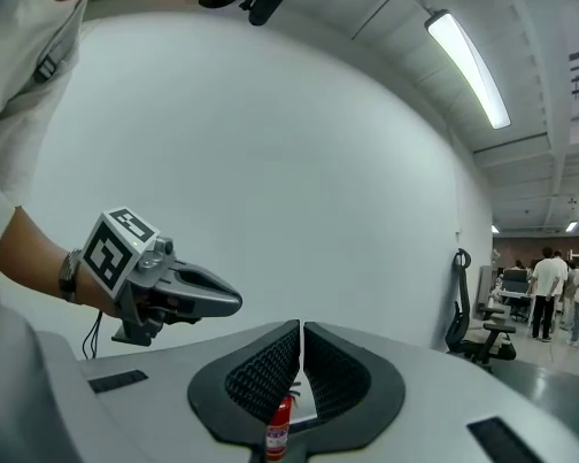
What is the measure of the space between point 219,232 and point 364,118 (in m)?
0.940

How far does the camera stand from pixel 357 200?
76.7 centimetres

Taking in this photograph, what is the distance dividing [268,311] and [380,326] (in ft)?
2.153

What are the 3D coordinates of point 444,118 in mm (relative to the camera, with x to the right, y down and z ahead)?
(1620, -1229, 1249)

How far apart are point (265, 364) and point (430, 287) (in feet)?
4.614

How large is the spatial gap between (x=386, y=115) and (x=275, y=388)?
1.318 meters

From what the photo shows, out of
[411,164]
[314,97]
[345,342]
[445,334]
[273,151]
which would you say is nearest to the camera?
[345,342]

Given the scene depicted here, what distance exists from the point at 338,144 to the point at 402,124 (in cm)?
66.7

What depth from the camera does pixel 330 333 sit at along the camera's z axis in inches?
3.55

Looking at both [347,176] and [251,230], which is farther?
[347,176]

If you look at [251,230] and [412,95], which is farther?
[412,95]

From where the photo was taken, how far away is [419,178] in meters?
0.967

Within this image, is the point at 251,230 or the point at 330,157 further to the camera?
the point at 330,157

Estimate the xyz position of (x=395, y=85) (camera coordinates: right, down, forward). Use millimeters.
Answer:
(798, -1146, 967)

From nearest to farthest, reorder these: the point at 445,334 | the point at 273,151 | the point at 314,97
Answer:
the point at 273,151 → the point at 314,97 → the point at 445,334

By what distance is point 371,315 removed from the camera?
78.1cm

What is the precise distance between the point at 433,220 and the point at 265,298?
1.240 meters

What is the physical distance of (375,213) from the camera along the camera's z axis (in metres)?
0.803

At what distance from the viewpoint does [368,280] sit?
774 mm

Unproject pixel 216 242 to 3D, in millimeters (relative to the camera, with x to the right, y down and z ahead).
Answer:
(-247, 38, 564)

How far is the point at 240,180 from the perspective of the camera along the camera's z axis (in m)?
0.596

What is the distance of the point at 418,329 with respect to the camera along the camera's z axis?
941 millimetres

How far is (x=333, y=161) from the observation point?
28.75 inches
